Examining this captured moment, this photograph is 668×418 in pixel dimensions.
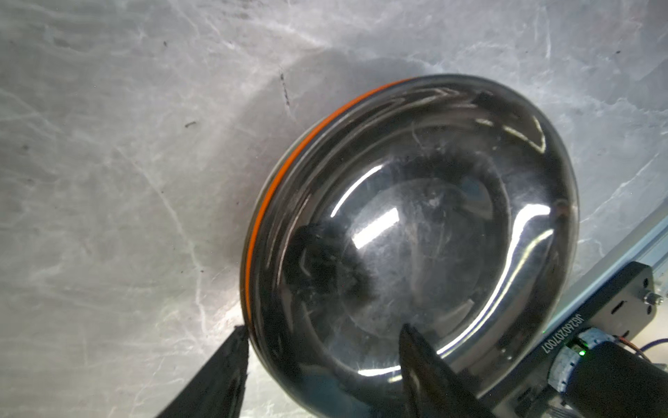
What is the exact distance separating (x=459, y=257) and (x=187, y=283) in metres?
0.139

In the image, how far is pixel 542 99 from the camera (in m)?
0.149

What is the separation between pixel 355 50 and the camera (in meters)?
0.115

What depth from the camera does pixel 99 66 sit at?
9.2cm

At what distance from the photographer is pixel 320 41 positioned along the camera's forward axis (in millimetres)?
110

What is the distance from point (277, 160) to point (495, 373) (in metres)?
0.155

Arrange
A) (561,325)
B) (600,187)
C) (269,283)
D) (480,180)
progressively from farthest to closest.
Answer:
1. (561,325)
2. (600,187)
3. (480,180)
4. (269,283)

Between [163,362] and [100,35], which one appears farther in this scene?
[163,362]

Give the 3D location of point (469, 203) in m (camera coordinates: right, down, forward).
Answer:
(0.070, -0.001, 0.114)

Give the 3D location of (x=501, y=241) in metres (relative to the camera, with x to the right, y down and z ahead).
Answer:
(0.091, 0.018, 0.120)

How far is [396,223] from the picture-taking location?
111 mm

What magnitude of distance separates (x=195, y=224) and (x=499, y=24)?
0.192 m

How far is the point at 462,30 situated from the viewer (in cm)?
12.6

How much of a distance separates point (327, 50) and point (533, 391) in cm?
29.8

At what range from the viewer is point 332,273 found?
10.5cm

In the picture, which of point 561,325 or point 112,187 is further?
point 561,325

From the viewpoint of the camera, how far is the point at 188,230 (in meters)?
0.112

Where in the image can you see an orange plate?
(274, 181)
